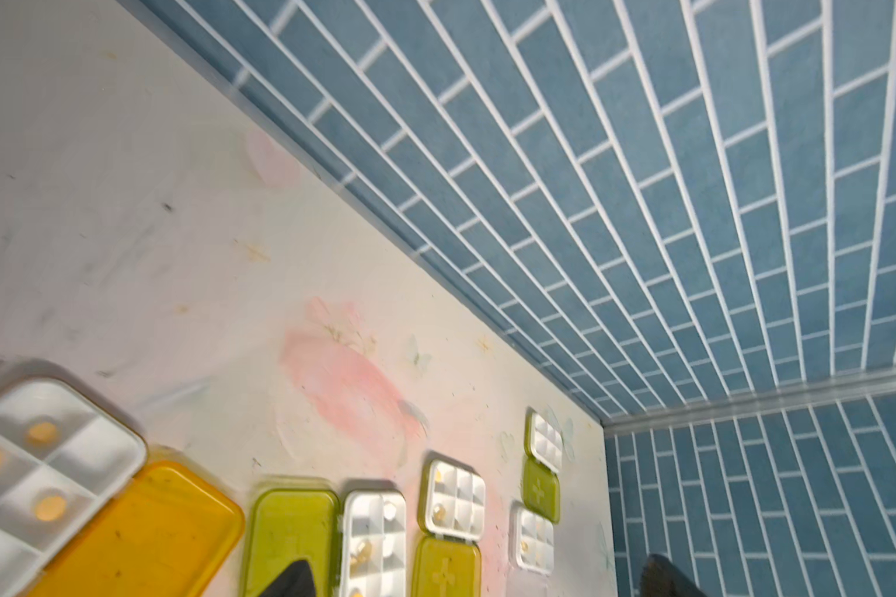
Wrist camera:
Query: How big is the gap between the gripper tips and the orange-lidded box at (x=21, y=479)?
A: 36.0cm B: 25.2cm
Result: B: 25.2cm
